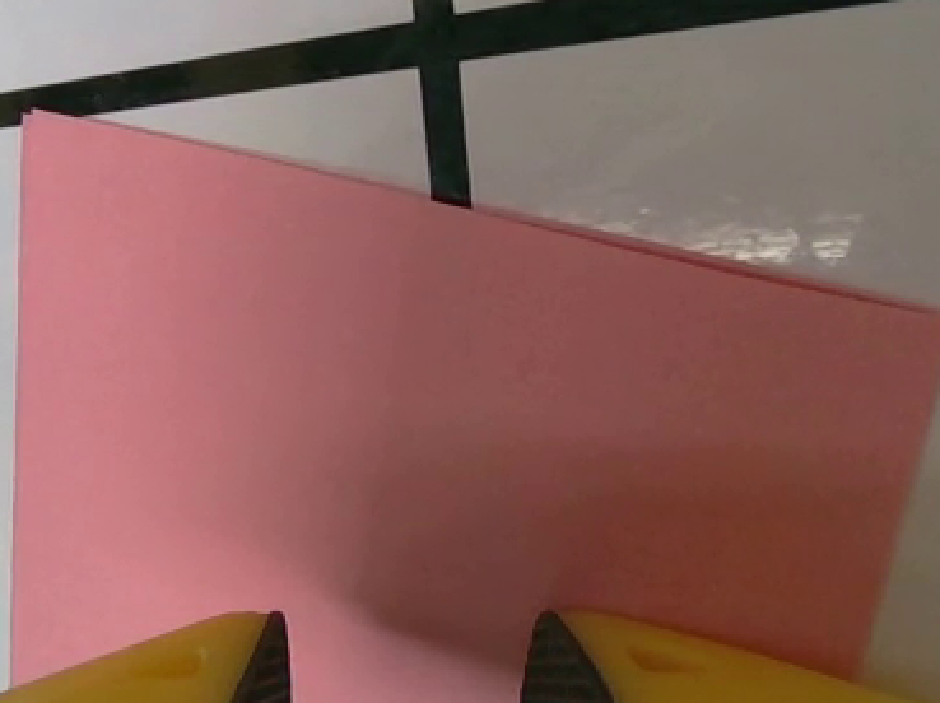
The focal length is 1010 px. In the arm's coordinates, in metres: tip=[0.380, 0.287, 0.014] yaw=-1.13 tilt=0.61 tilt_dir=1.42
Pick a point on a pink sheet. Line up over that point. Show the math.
Pink sheet: pixel (452, 406)
Going straight down, the gripper lands at: (446, 637)
Error right in the picture ≈ 0.001 m
Error up in the picture ≈ 0.024 m
Picture right, in the arm's axes = (cos(yaw), sin(yaw)) = (cos(-1.13), sin(-1.13)) = (0.427, -0.904)
Picture up, in the arm's axes = (-sin(yaw), cos(yaw)) = (0.904, 0.427)
Move = error right × picture right + error up × picture up = 0.001 × (0.427, -0.904) + 0.024 × (0.904, 0.427) = (0.022, 0.009) m
Target = tip + move = (0.380, 0.287) + (0.022, 0.009) = (0.402, 0.296) m
Distance to move = √(0.022² + 0.009²) = 0.024 m
Lined up before the move (within 0.02 m)? 0.024 ≥ 0.02, so no
